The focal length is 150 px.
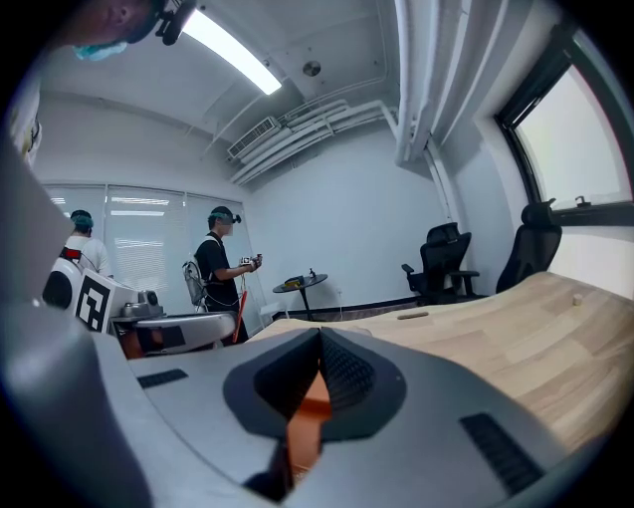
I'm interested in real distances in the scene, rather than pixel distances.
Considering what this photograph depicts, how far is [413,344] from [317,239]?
2052 mm

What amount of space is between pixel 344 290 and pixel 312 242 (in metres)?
0.90

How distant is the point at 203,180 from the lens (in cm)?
192.7

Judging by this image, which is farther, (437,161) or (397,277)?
(397,277)

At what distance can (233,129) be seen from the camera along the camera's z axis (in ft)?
6.11

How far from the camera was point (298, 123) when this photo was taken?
178.2 cm

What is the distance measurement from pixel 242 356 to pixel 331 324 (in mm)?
630

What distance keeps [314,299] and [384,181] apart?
209.6 centimetres

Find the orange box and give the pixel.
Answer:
(307,418)

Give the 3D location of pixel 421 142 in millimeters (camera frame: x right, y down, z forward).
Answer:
(1163, -1240, 1243)

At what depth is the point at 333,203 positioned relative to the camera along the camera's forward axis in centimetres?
217.8

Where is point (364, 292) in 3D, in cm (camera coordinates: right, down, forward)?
(70.1, 56.5, 211.8)

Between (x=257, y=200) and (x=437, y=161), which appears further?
(x=257, y=200)

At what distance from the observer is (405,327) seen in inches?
17.32

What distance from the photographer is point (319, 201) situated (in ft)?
7.40

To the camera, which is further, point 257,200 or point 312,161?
point 257,200

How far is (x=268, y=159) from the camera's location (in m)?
2.14

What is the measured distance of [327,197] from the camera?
2.20 metres
